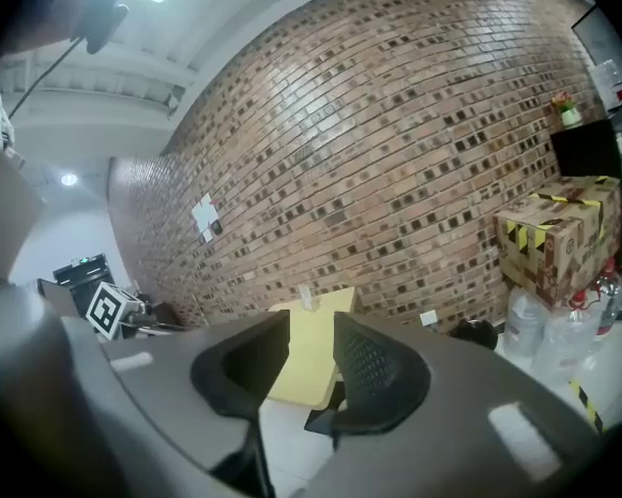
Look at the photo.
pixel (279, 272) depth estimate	102 centimeters
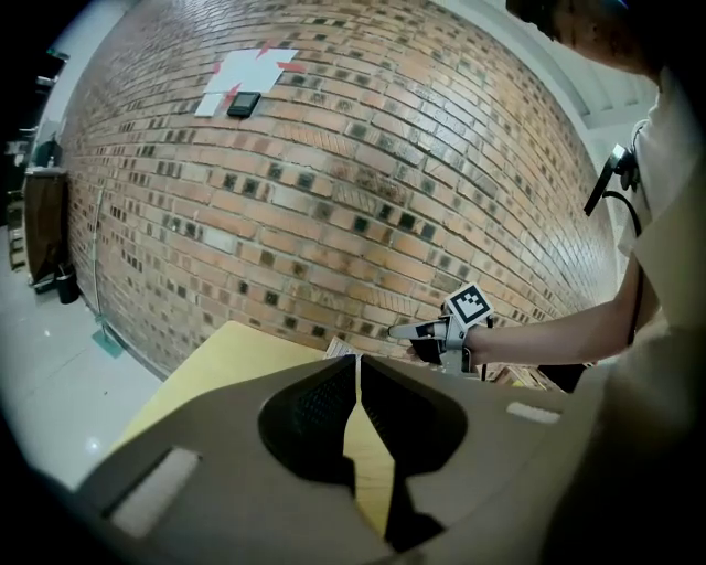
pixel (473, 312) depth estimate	24 centimeters
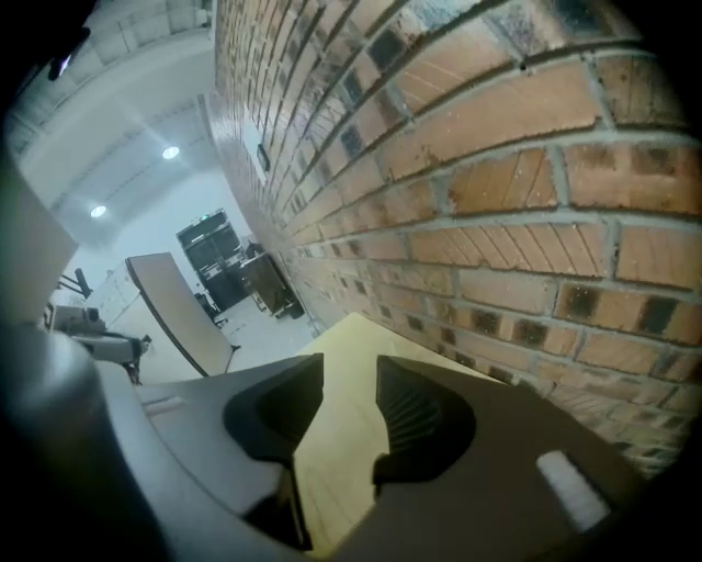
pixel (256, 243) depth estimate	377 centimeters
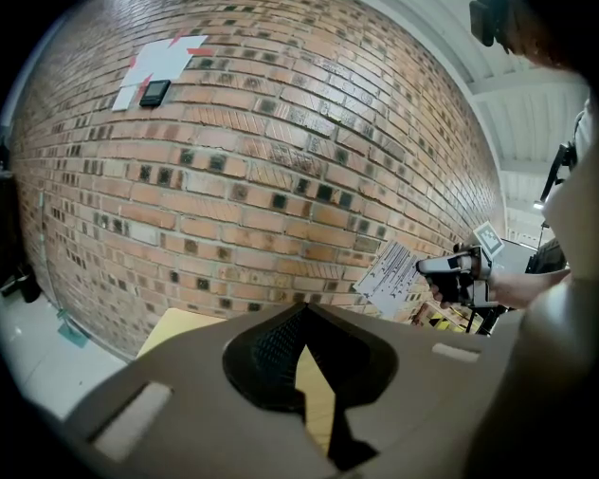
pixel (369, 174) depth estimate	41 centimeters
